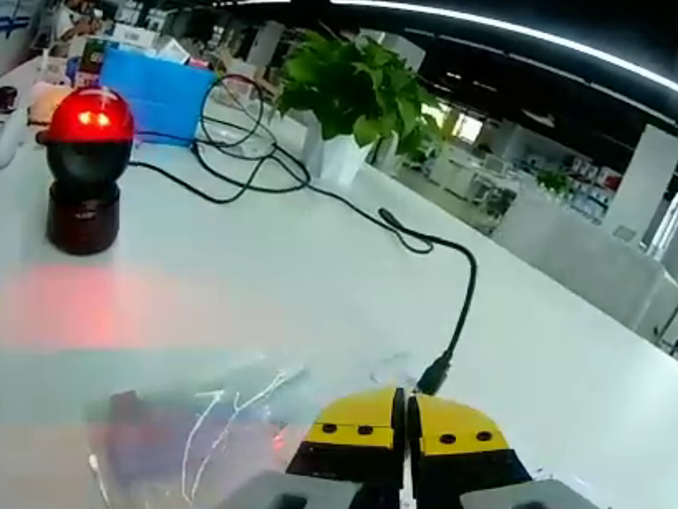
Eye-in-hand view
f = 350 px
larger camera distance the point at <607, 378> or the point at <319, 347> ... The point at <607, 378>
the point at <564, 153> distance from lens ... 4084 mm
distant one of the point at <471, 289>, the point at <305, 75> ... The point at <305, 75>
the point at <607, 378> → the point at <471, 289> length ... 306 mm
